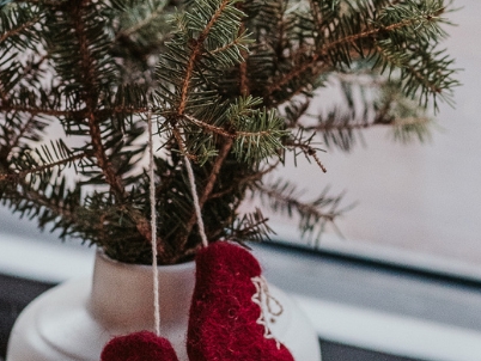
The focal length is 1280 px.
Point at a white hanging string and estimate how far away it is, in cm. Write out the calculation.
Position in the image: (154, 226)
Opposite edges: (150, 109), (157, 334)
Span in the image = √((157 − 150)² + (334 − 109)²) = 225 px
Actual span ≈ 8.6 cm
Distance from the camera = focal length × actual span ÷ span in the image = 1280 × 8.6 ÷ 225 = 48.9 cm
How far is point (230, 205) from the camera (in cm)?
54.5
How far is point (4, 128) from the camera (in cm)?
52.2
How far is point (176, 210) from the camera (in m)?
0.521
